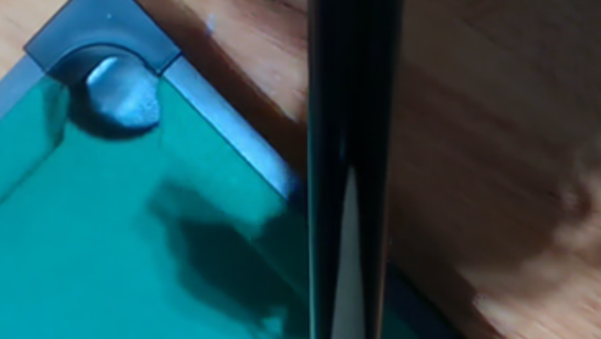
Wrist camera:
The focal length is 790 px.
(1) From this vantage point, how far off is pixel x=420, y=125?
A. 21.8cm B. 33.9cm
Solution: B
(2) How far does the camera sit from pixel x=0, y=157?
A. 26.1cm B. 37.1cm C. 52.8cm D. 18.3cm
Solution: A
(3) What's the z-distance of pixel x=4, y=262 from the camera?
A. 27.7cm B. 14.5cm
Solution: A
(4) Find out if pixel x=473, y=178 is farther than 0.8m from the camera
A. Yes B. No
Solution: B
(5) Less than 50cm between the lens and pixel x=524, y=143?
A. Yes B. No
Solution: A
